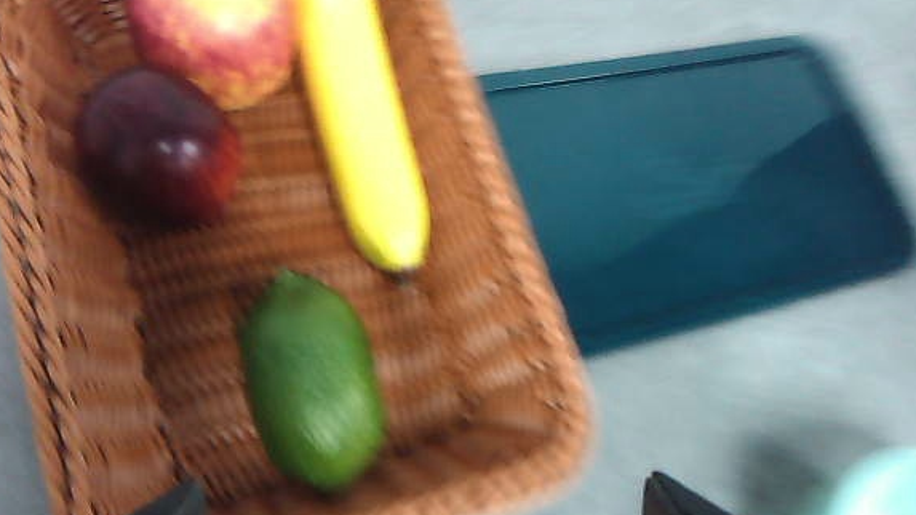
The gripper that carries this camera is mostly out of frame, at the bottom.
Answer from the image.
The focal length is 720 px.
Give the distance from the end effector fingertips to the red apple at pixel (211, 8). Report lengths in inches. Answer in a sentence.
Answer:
Measured at the fingertips, my distance to the red apple at pixel (211, 8) is 9.4 inches.
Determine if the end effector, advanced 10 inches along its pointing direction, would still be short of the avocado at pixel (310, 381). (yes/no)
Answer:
no
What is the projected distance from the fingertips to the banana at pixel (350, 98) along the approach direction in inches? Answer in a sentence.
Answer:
The fingertips would come level with the banana at pixel (350, 98) after a forward move of 8.8 inches.
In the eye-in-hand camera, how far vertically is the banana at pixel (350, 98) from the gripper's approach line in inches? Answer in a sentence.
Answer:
Seen from the wrist camera, the banana at pixel (350, 98) sits off the gripper axis vertically, at 2.0 inches up.
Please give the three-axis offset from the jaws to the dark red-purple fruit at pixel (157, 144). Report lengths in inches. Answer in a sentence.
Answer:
The displacement from the fingertips to the dark red-purple fruit at pixel (157, 144) in the end-effector frame is 4.0 inches to the left, 1.5 inches up and 6.8 inches forward.
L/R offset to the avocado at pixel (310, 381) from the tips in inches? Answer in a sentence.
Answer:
The side-to-side move that centers the gripper on the avocado at pixel (310, 381) is 1.7 inches to the left.
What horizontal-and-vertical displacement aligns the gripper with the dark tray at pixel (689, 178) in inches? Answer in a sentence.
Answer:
To aim the arm at the dark tray at pixel (689, 178), jog it 5.7 inches to the right and 0.2 inches up.
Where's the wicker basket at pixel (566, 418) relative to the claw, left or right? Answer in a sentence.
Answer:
To bring the tool in line with the wicker basket at pixel (566, 418), nudge it right.
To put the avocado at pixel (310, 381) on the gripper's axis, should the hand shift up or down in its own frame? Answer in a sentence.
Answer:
In the end effector's frame, pointing straight at the avocado at pixel (310, 381) requires the gripper to move down.
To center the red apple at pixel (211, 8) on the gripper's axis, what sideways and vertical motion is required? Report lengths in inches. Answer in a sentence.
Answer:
The sideways and vertical offset from the gripper's axis to the red apple at pixel (211, 8) is 3.4 inches to the left and 3.4 inches up.
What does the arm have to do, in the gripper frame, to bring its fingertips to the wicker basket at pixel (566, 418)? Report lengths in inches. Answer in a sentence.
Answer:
Using the gripper's own axes, the move from the fingertips to the wicker basket at pixel (566, 418) is 2.1 inches to the right, 2.5 inches down and 5.8 inches forward.
